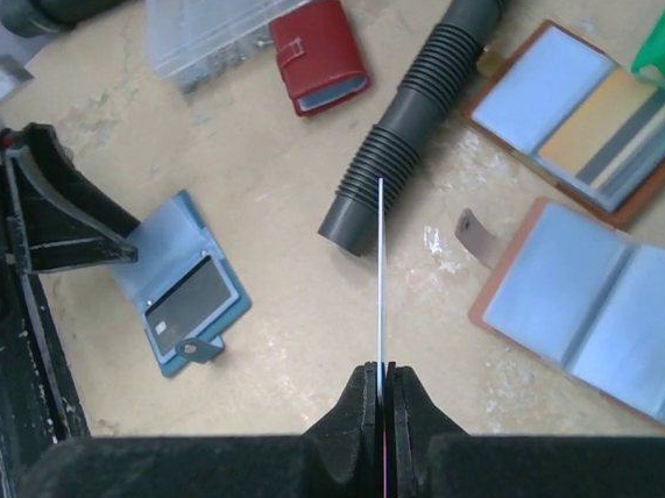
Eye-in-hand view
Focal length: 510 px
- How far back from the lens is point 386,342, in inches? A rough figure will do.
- The camera is 15 inches from point 386,342.
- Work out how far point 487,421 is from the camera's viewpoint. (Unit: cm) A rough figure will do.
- About 33 centimeters.
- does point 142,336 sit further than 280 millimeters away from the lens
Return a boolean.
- True
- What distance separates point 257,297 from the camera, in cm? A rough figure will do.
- Around 45 centimeters.
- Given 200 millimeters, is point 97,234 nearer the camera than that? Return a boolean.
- False
